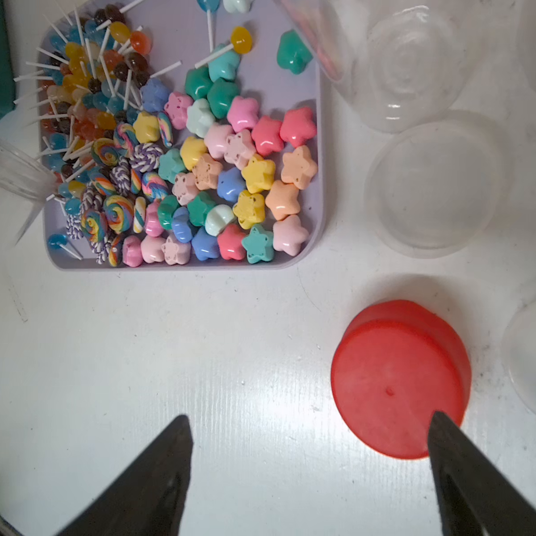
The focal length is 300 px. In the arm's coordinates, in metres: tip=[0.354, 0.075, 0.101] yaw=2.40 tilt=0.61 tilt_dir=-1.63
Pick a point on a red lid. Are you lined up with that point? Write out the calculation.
Red lid: pixel (390, 371)
Where the gripper would land if lowered vertically: (354, 368)
Error right in the image ≈ 0.018 m
Error up in the image ≈ 0.001 m
Image right, in the arm's axes = (cos(yaw), sin(yaw)) = (cos(2.40), sin(2.40)) = (-0.737, 0.675)
Image up, in the arm's axes = (-sin(yaw), cos(yaw)) = (-0.675, -0.737)
Move = error right * image right + error up * image up = 0.018 * (-0.737, 0.675) + 0.001 * (-0.675, -0.737) = (-0.014, 0.011) m
New position = tip + move = (0.354, 0.075) + (-0.014, 0.011) = (0.340, 0.086) m
Length of the move = sqrt((-0.014)^2 + 0.011^2) = 0.018 m
Lined up (within 0.02 m)? 0.018 < 0.02, so yes
